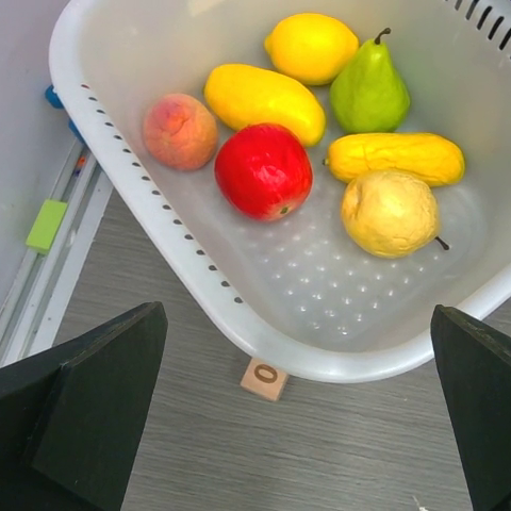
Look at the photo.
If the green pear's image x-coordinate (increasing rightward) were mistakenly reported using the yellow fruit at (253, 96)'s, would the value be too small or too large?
Too small.

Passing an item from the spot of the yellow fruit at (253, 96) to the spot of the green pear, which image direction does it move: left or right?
Right.

